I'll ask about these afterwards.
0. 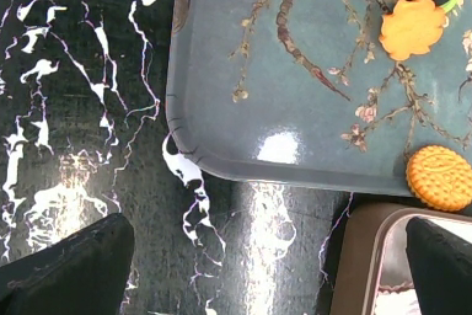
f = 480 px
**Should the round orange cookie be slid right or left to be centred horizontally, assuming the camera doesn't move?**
Left

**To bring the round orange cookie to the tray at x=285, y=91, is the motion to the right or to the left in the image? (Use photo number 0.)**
Left

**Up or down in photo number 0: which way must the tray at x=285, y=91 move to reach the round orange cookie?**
Down

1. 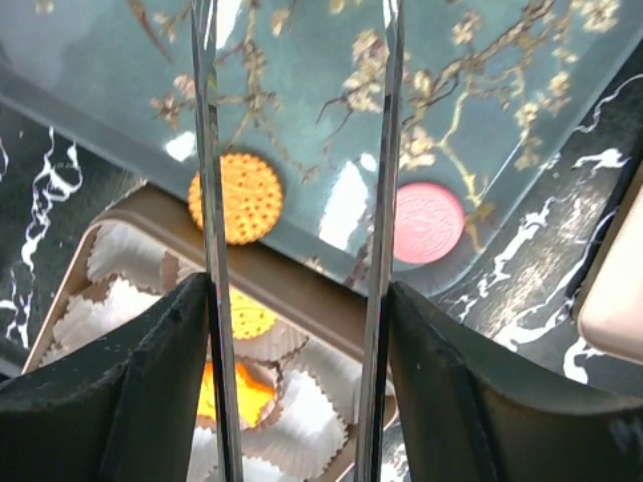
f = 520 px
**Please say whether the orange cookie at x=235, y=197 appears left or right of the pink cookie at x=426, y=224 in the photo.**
Left

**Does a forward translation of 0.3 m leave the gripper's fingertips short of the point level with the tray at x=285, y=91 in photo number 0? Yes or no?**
No

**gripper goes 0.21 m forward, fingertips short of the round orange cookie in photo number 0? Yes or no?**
No

